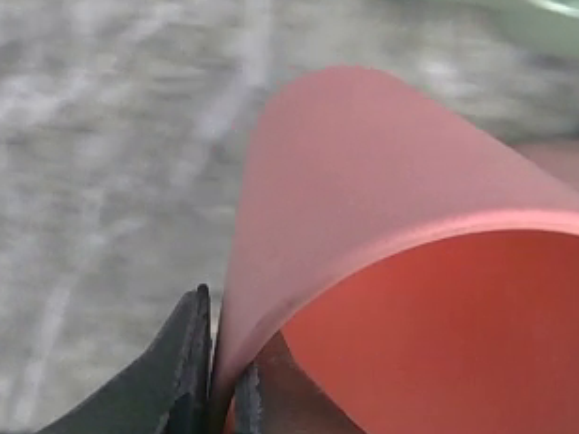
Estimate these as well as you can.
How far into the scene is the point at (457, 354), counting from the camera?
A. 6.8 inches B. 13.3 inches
A. 6.8 inches

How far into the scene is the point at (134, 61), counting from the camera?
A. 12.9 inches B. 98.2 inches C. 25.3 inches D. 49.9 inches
A. 12.9 inches

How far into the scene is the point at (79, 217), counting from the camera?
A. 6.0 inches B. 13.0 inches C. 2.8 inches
B. 13.0 inches

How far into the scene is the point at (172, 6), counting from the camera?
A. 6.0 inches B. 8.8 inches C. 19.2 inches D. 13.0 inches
D. 13.0 inches

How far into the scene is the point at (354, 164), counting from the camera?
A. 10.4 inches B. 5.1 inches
B. 5.1 inches

